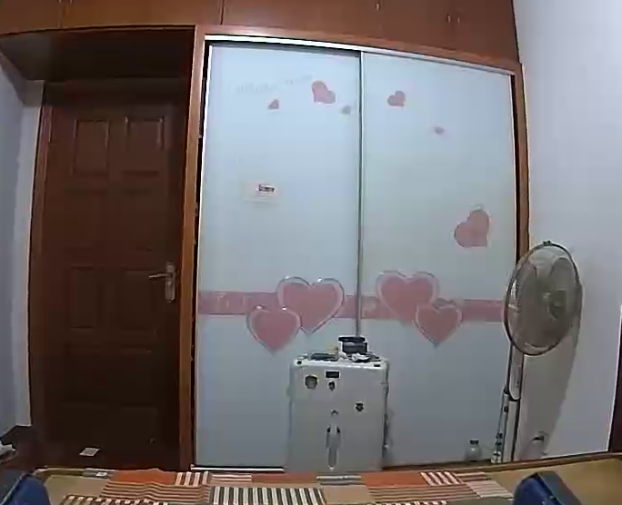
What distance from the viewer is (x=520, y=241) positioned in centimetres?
251.7

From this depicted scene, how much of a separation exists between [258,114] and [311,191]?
1.348 ft

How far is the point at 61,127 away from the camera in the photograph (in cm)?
284.6

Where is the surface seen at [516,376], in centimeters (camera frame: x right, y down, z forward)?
(84.3, 48.6, 212.7)

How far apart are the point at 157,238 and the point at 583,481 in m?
2.292

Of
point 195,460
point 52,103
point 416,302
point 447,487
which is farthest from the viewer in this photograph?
point 52,103

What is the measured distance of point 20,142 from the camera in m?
2.785

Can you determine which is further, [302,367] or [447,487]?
[302,367]

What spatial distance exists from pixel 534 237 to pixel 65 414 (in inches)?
100.99

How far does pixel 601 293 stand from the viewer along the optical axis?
1.927 m

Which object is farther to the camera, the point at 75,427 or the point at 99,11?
the point at 75,427

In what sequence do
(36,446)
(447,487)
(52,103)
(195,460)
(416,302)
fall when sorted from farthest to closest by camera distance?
1. (52,103)
2. (36,446)
3. (416,302)
4. (195,460)
5. (447,487)

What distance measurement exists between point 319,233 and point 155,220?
3.196 ft

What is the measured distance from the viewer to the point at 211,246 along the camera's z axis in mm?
2340

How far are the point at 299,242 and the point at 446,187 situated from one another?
0.721 meters

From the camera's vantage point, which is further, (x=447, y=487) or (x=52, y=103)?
(x=52, y=103)

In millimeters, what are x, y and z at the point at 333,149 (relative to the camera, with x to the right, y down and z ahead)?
(99, -456, 2438)

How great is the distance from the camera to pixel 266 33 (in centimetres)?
239.1

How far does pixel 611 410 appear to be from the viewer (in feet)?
5.834

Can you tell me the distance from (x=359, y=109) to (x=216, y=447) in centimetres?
161.4

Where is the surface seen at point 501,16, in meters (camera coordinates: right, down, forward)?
(0.978, -1.231, 2.585)

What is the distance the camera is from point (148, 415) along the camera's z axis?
2770 millimetres

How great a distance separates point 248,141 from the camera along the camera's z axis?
2.392m
